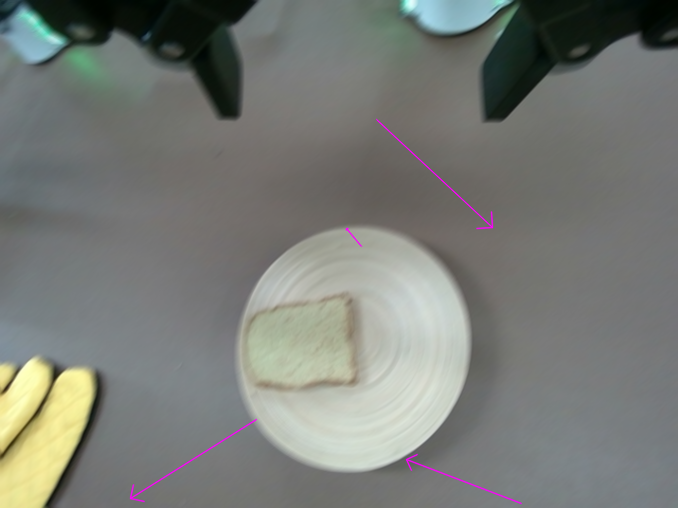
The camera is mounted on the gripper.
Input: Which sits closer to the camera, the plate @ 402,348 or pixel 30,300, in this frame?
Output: The plate @ 402,348
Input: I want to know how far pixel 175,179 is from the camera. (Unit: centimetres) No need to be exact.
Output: 77 cm
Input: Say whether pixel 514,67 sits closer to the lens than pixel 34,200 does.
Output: Yes
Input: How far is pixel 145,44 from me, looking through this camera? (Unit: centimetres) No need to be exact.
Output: 10 cm
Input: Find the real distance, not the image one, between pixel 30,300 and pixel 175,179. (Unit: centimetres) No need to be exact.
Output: 36 cm
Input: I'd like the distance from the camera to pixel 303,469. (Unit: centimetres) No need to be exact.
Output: 52 cm
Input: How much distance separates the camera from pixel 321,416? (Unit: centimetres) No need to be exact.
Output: 51 cm
